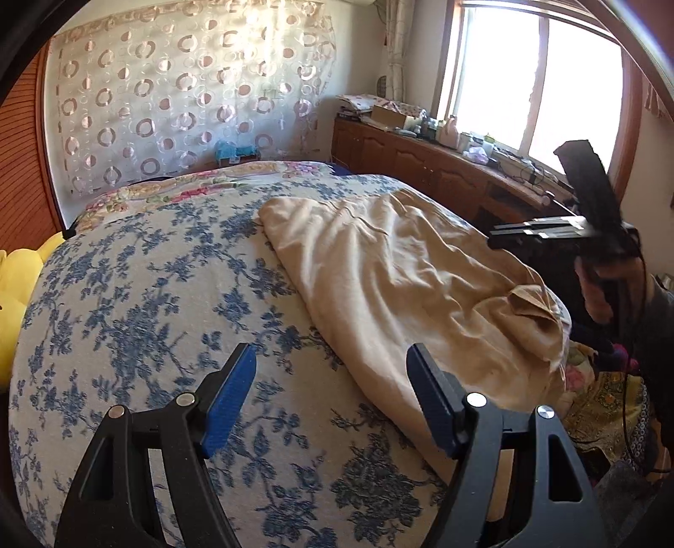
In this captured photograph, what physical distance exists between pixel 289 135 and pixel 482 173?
4.861ft

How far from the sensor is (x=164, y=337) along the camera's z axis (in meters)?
0.173

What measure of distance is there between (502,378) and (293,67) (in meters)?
2.195

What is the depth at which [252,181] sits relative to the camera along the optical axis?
1.108 meters

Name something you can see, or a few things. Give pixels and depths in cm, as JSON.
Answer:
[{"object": "garment", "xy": [392, 270], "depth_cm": 23.9}, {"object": "bed", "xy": [139, 295], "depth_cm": 19.7}]

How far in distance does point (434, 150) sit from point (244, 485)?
1645 mm

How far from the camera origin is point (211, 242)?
0.271 meters

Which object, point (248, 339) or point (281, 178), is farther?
point (281, 178)

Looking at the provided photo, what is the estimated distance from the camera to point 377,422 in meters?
0.151

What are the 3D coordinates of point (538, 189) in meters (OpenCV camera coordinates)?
(1.197, -0.543, 1.058)

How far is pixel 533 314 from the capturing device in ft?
0.612

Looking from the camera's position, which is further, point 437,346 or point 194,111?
point 194,111

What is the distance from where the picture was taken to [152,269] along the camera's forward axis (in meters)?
0.225

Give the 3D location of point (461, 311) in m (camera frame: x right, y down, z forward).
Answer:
(0.116, 0.024, 0.211)

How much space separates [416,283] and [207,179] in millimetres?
1209

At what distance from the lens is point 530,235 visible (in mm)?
202

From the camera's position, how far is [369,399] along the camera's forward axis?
163 mm

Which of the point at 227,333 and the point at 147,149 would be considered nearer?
the point at 227,333
